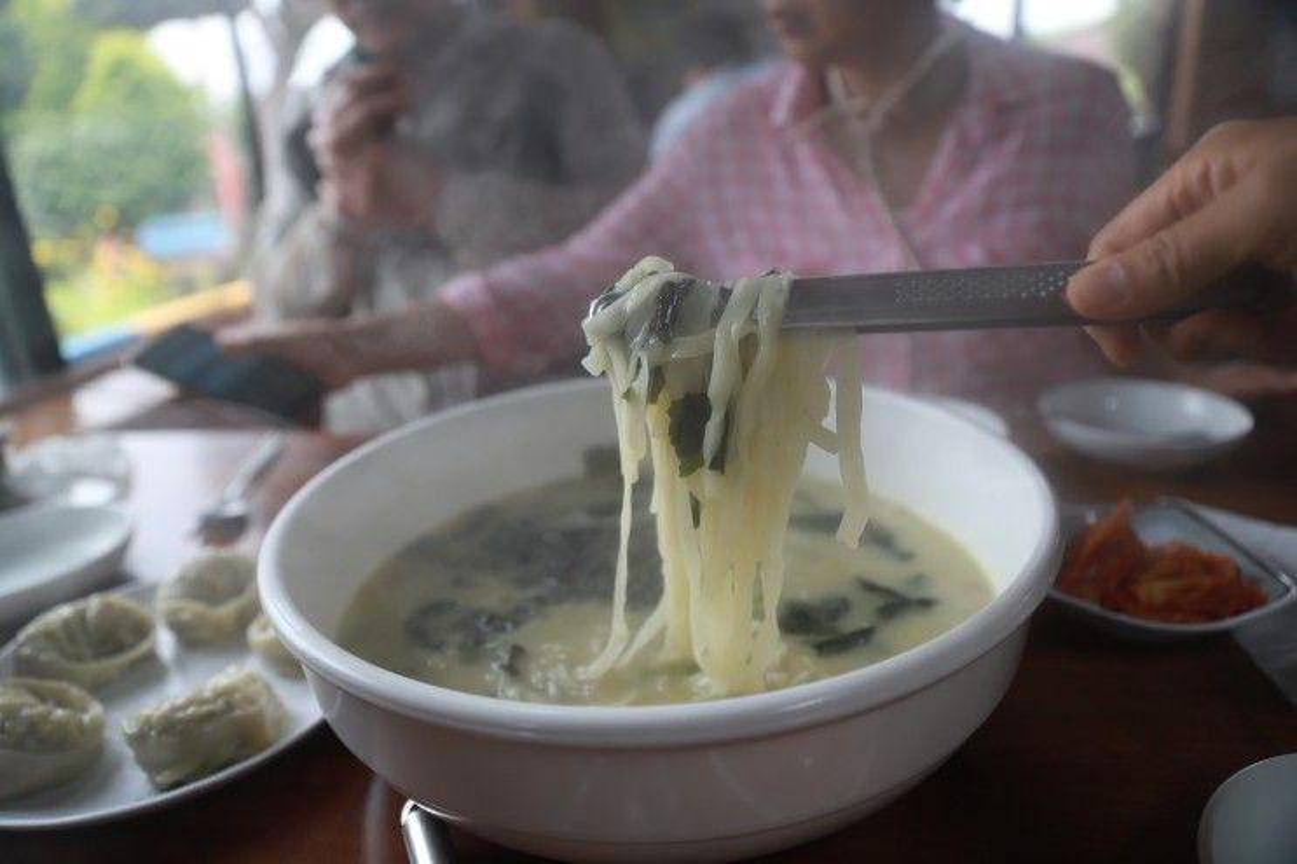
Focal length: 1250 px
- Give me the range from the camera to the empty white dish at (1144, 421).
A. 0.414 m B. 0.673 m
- B
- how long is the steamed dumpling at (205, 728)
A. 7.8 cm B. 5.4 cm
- B
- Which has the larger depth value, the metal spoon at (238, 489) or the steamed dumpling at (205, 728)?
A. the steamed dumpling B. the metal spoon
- B
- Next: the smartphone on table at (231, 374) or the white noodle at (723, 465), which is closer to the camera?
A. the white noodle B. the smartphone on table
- A
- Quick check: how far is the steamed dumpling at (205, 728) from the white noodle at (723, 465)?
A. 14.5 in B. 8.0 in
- B
